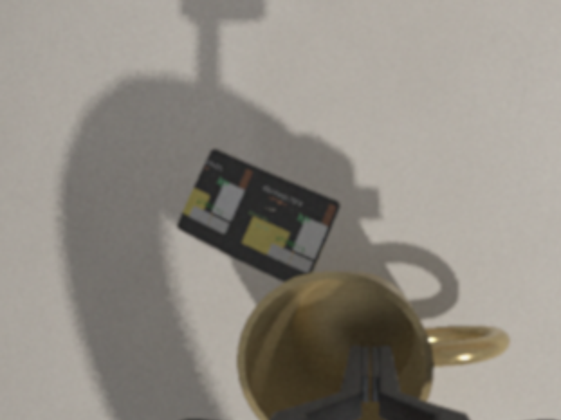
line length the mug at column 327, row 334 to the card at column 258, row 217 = 0.08 m
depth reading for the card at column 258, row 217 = 0.26 m
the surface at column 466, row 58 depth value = 0.25 m
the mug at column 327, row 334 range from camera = 0.24 m
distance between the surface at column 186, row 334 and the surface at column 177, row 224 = 0.07 m
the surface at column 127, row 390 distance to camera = 0.27 m
